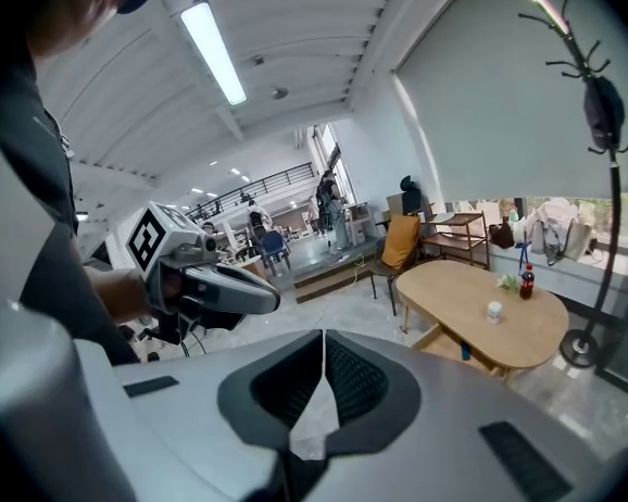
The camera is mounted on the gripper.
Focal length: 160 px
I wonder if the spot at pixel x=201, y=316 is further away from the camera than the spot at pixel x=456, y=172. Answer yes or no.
No
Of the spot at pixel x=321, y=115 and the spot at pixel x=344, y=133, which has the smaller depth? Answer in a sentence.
Of the spot at pixel x=321, y=115 and the spot at pixel x=344, y=133, the lower depth value goes to the spot at pixel x=321, y=115.
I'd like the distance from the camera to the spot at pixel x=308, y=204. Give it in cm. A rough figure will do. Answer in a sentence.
Seen from the camera, the spot at pixel x=308, y=204 lies at a depth of 418 cm.
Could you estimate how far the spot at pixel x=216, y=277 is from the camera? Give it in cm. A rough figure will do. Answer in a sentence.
From the viewpoint of this photo, the spot at pixel x=216, y=277 is 16 cm away.
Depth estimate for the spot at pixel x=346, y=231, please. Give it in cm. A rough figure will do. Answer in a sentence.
Relative to the camera, the spot at pixel x=346, y=231 sits at a depth of 314 cm.
